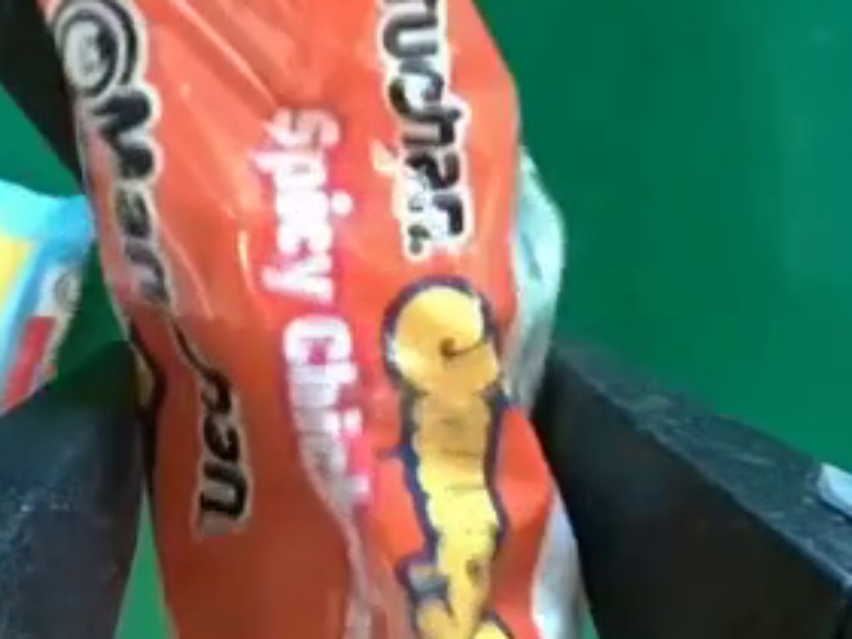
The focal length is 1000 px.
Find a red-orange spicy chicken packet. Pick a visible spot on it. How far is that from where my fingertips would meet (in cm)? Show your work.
Where the fingertips would meet: pixel (374, 405), depth ~ 10.9 cm
Red-orange spicy chicken packet: pixel (314, 190), depth ~ 7.8 cm
Ahead = object depth - fingertip depth = 7.8 - 10.9 = -3.1 cm
Right of the fingertips ~ -0.8 cm
Down from the fingertips ~ -2.2 cm
Straight-line distance = sqrt(ahead**2 + right**2 + down**2) = sqrt((-3.1)**2 + (-0.8)**2 + (-2.2)**2) = 3.9 cm
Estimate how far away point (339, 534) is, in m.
0.081
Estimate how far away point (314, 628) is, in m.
0.085
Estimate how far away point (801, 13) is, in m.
0.141
